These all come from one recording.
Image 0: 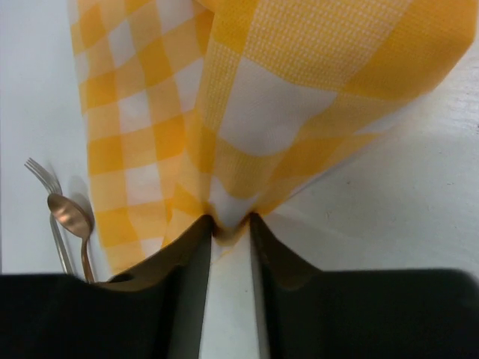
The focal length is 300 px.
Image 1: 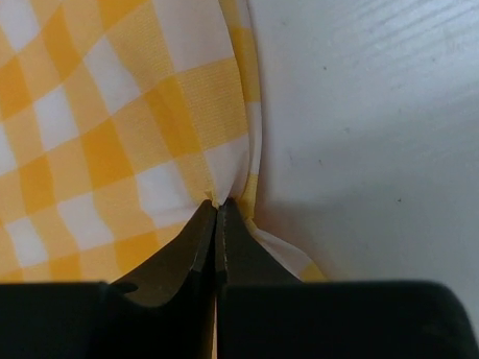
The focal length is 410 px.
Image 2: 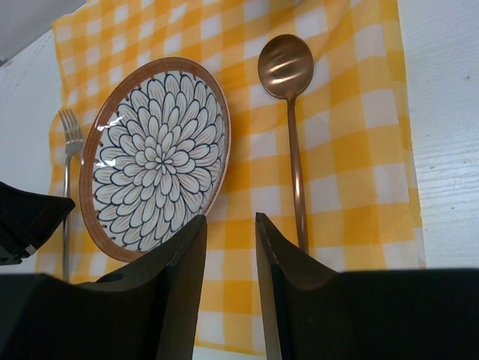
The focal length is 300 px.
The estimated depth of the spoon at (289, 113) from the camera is 24.7 centimetres.
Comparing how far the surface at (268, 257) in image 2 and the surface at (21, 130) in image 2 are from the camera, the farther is the surface at (21, 130) in image 2.
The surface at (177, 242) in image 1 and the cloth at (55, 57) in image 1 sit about 13.0 centimetres from each other.
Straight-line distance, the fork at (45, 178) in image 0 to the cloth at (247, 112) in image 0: 31.1 centimetres.
